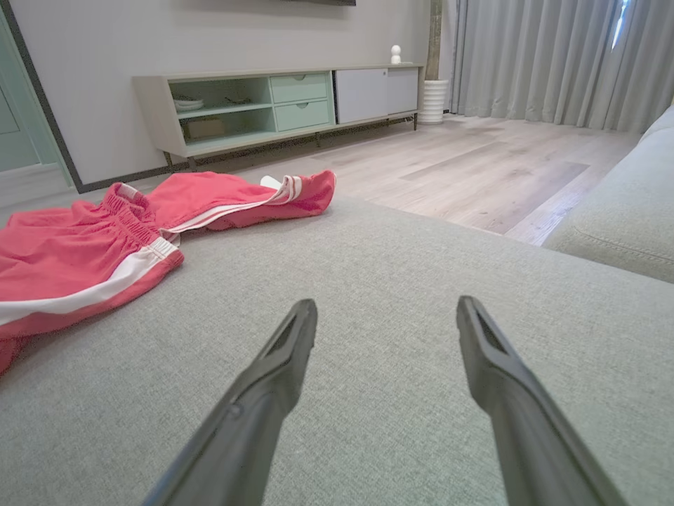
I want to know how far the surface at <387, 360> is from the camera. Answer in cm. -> Its depth is about 21.1 cm.
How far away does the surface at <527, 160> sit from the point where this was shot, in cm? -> The depth is 202.4 cm.
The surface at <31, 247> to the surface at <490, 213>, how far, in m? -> Estimated: 1.390 m.
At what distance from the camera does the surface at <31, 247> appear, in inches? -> Approximately 13.5 in.
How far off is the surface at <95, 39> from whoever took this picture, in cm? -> 178.8 cm.
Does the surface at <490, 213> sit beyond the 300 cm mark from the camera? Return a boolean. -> false
